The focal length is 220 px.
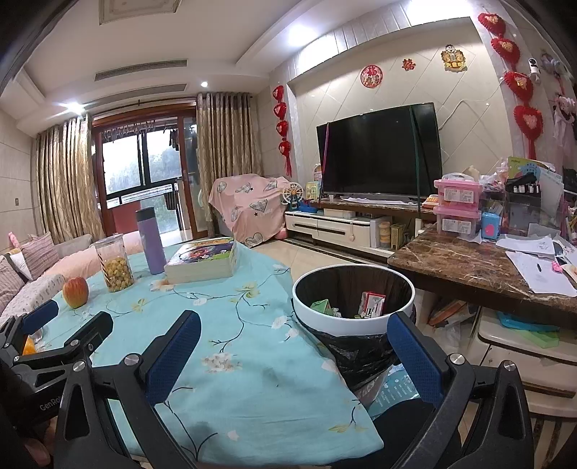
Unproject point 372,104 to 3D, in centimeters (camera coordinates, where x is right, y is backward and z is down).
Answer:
(70.3, -161.9, -128.9)

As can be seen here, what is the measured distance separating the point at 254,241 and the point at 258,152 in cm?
161.2

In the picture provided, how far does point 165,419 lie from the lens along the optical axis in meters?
0.160

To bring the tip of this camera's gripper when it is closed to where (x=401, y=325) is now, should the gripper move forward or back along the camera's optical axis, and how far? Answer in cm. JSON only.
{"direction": "back", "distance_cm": 3.8}

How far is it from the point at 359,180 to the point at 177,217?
3.340m

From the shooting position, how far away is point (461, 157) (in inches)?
47.27

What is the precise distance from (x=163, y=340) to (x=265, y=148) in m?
3.366

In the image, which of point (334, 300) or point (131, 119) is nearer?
point (334, 300)

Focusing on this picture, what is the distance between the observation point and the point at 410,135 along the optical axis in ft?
4.309

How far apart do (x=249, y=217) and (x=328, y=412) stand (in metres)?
2.249

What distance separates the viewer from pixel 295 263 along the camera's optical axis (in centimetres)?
185.2

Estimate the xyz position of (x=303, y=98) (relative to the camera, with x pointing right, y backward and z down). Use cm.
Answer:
(10.5, -222.7, -176.6)

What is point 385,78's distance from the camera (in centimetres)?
140.7

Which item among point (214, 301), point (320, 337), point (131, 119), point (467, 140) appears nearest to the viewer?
point (320, 337)

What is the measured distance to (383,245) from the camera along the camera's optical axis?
65.66 inches

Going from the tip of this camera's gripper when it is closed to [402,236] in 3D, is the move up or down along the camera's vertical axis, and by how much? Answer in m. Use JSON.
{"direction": "up", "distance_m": 0.124}

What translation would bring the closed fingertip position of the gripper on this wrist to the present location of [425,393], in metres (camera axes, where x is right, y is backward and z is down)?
(0.050, 0.068, 0.020)

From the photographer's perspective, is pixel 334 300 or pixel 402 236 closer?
pixel 334 300

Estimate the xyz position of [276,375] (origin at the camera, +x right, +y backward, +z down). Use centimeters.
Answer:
(-2.1, -23.2, 15.1)

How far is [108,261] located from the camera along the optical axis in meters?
0.461

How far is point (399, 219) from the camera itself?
1662mm

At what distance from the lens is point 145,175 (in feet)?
10.547

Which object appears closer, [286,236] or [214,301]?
[214,301]

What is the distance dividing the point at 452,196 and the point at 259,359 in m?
0.818

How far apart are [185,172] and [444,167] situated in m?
3.054

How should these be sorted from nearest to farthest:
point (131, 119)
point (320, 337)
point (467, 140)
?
point (320, 337), point (467, 140), point (131, 119)

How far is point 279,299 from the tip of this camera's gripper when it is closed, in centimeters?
26.0
